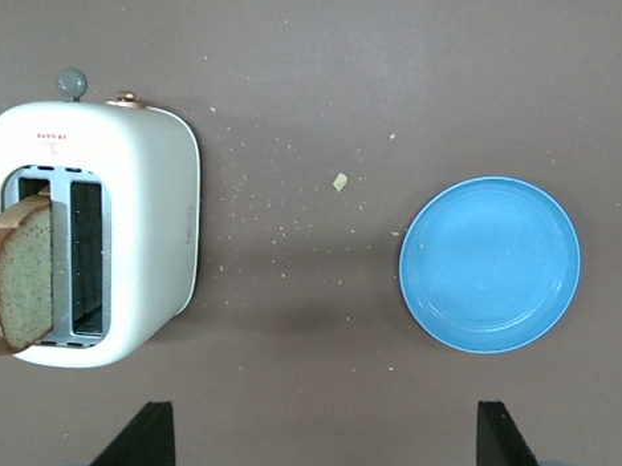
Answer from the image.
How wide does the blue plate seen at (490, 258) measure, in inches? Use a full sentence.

Measured across, the blue plate seen at (490, 258) comes to 8 in.

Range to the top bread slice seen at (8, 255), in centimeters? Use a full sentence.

The top bread slice seen at (8, 255) appears at a camera distance of 36 cm.

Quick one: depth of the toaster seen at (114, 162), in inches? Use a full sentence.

Relative to the camera, the toaster seen at (114, 162) sits at a depth of 16 in.

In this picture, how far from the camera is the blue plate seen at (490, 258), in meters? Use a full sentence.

Measured from the camera, the blue plate seen at (490, 258) is 0.58 m away.

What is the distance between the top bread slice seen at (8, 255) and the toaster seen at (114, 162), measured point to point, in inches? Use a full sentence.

The 3D distance between the top bread slice seen at (8, 255) and the toaster seen at (114, 162) comes to 4 in.

